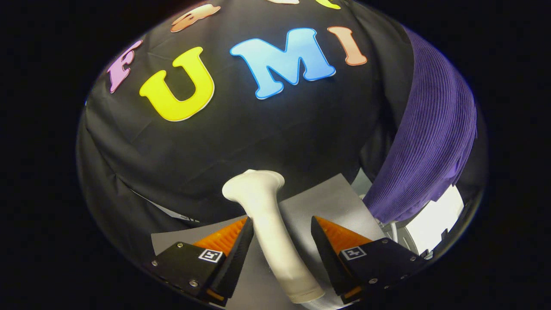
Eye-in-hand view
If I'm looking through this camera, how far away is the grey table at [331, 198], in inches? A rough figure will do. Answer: It's 7 inches away.
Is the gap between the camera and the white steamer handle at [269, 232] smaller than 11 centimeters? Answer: no
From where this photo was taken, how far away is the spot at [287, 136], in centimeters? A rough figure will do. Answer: The camera is 60 centimeters from the spot at [287, 136].
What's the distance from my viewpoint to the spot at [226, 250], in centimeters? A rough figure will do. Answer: That's 8 centimeters.
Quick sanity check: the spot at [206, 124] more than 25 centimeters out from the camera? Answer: yes
